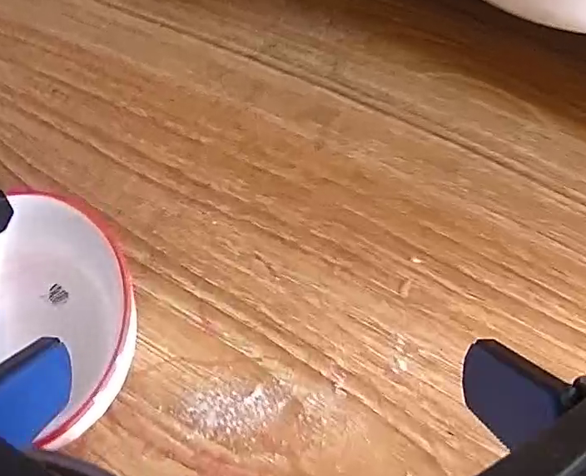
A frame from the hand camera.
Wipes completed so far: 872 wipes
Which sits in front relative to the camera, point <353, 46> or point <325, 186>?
point <325, 186>
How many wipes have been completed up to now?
So far, 872 wipes have been completed.
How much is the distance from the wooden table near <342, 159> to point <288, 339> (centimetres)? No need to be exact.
8
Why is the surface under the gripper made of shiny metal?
It's not metal; it looks like wood.
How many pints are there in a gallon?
Eight pints.
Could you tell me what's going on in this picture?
A gripper with blue-and-black fingers hovers over a wooden surface with a bowl at the left and a patch of whitish residue near the bottom.
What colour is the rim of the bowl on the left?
Red.
